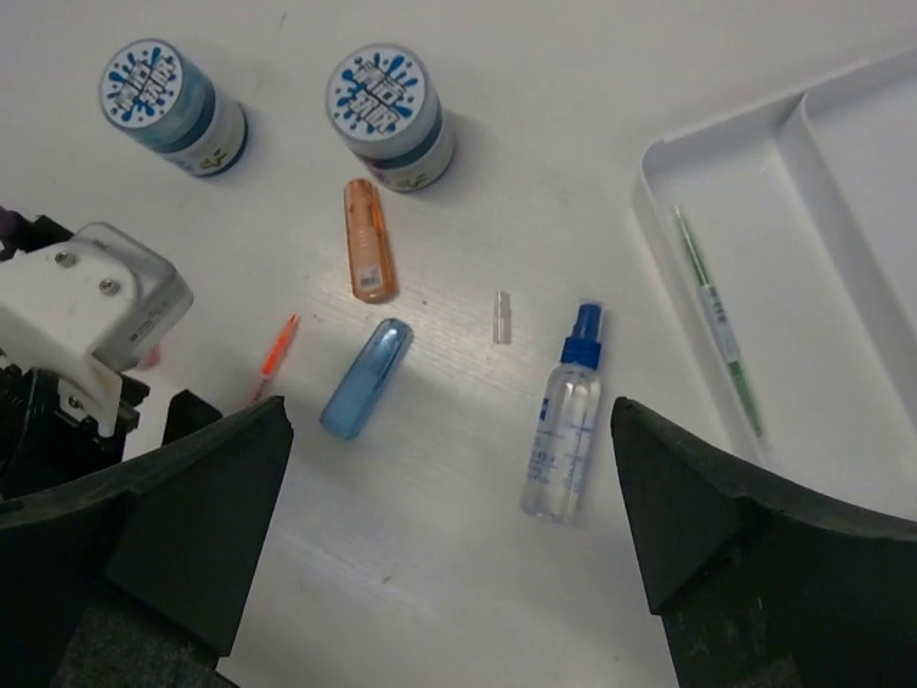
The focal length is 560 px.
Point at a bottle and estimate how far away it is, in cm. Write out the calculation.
Pixel: (562, 437)
Edges: (547, 520), (594, 303)
Apparent span = √((594 − 547)² + (520 − 303)²) = 222 px
Real span ≈ 12.9 cm
Depth = focal length × real span ÷ apparent span = 560 × 12.9 ÷ 222 = 32.5 cm
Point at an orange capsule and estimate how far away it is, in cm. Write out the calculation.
Pixel: (368, 240)
Edges: (359, 178), (376, 302)
Apparent span = √((376 − 359)² + (302 − 178)²) = 125 px
Real span ≈ 8.8 cm
Depth = focal length × real span ÷ apparent span = 560 × 8.8 ÷ 125 = 39.4 cm
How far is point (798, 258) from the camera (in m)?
0.331
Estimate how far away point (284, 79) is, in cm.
41.3
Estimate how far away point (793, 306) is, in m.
0.329
